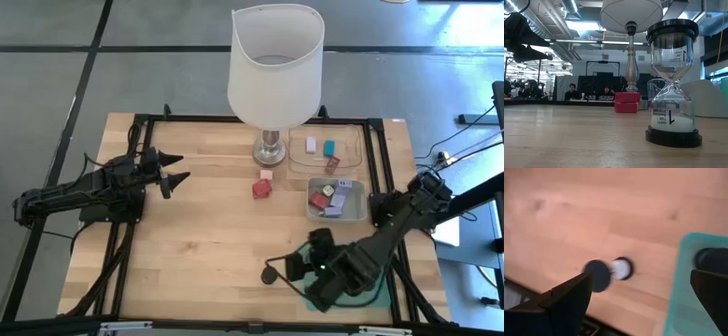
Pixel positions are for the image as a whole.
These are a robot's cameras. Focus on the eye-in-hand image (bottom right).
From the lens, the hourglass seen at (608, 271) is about eight inches away.
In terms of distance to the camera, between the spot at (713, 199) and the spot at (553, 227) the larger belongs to the spot at (553, 227).
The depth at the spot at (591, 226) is thirteen inches.
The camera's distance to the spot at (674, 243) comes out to ten inches.
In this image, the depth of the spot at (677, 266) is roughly ten inches.
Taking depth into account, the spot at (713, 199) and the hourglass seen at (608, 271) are eight inches apart.
